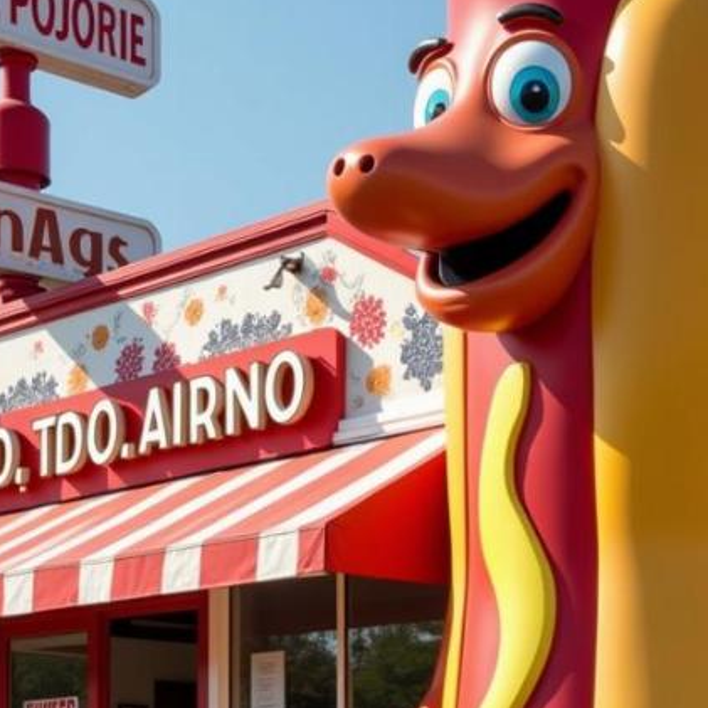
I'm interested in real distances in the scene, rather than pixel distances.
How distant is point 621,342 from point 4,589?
14.8 ft

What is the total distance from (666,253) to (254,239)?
412 centimetres

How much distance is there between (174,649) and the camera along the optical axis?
12630 millimetres

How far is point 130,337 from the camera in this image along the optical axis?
11553mm

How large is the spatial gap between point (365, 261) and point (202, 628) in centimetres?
224

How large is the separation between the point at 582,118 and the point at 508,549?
1551mm

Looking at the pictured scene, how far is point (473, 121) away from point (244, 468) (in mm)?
3879

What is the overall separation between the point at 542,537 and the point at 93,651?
5196mm

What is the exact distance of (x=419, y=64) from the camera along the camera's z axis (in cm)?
768

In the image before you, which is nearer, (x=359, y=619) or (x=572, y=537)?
(x=572, y=537)

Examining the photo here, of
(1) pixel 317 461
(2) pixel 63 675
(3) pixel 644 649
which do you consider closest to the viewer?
(3) pixel 644 649

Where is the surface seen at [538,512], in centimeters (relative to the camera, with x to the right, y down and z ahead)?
(65, 56, 696)

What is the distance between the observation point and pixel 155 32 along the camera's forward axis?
48.0 ft

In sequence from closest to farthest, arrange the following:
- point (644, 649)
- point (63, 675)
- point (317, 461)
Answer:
point (644, 649)
point (317, 461)
point (63, 675)

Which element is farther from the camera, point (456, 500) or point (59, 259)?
point (59, 259)

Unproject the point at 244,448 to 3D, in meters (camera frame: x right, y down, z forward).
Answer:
(-0.59, 0.51, 10.64)

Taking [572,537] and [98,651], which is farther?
[98,651]

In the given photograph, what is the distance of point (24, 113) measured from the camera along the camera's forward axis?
45.3 feet

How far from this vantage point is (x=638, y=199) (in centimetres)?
701

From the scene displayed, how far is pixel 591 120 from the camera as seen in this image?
23.4 ft

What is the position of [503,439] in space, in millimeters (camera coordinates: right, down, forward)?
(538, 309, 7128)

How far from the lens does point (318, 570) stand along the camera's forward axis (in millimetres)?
8279

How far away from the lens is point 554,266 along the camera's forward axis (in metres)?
7.00
